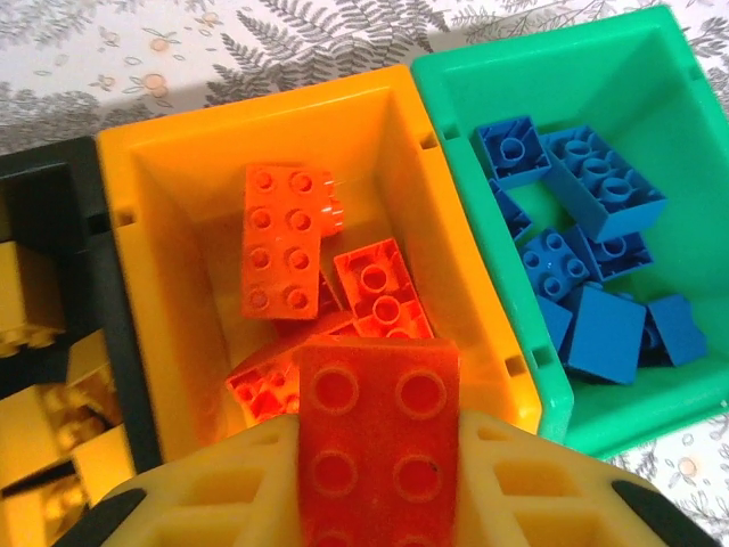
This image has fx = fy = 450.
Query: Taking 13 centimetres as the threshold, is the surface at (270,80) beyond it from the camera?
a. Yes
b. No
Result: a.
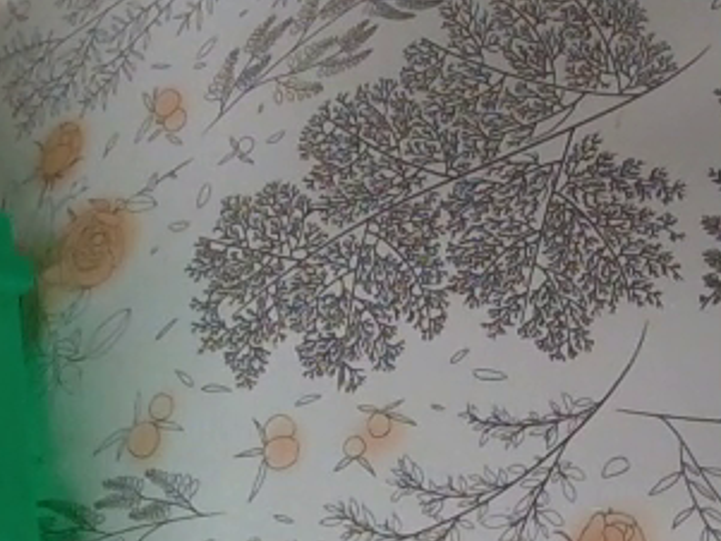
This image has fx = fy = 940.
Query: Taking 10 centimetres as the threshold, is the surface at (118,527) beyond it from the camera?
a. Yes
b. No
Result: a.
